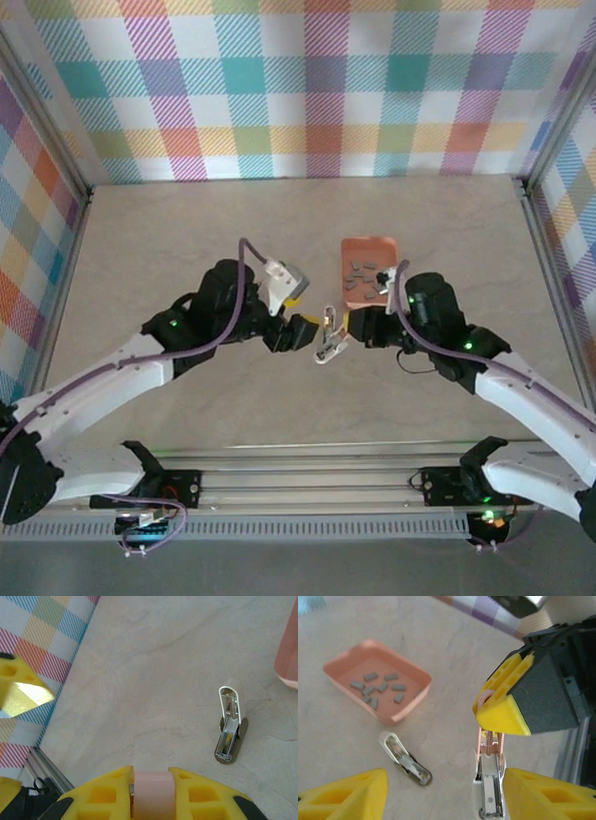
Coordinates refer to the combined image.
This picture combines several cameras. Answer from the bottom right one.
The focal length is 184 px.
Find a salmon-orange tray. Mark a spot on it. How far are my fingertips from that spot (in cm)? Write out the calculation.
Where the fingertips would meet: at (445, 778), depth ≈ 9.3 cm
Salmon-orange tray: at (407, 705), depth ≈ 32.4 cm
Forward = object depth - fingertip depth = 32.4 - 9.3 = 23.1 cm
Right of the fingertips ≈ -6.6 cm
Down from the fingertips ≈ -4.0 cm
Straight-line distance = √(forward² + right² + down²) = √(23.1² + (-6.6)² + (-4.0)²) = 24.4 cm
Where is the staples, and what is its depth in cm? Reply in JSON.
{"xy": [382, 687], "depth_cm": 38.0}
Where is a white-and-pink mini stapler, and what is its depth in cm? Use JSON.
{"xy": [491, 782], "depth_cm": 15.7}
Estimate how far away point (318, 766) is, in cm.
28.3
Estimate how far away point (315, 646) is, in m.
0.422
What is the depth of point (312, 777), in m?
0.274
